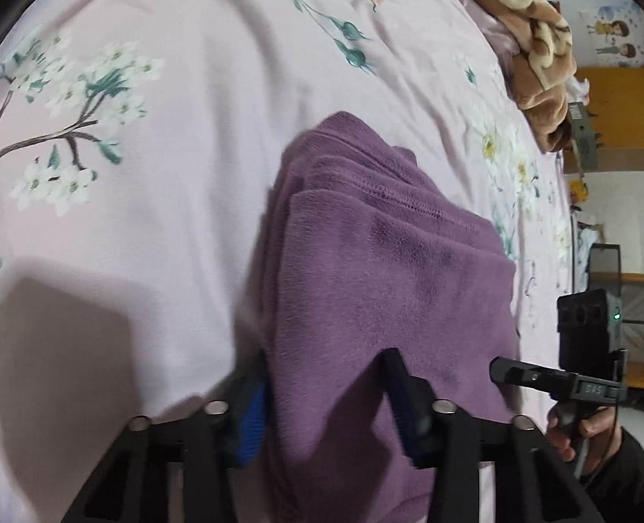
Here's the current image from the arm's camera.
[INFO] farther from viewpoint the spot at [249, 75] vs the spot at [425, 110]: the spot at [425, 110]
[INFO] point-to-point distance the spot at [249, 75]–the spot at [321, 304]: 12.2cm
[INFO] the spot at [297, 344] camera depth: 9.2cm
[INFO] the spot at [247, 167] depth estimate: 11.2cm
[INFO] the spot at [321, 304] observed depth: 9.6cm
